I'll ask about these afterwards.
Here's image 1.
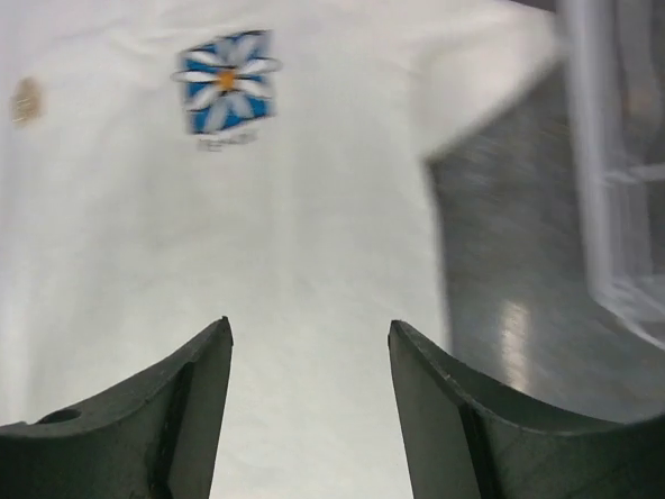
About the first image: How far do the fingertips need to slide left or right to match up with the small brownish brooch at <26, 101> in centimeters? Left by 26.9 cm
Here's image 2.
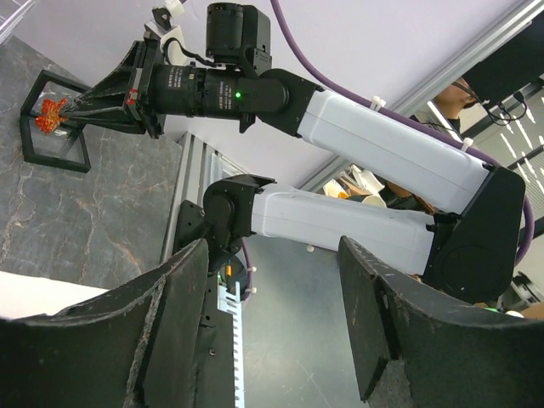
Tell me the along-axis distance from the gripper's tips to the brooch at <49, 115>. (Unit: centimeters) 23.3 cm
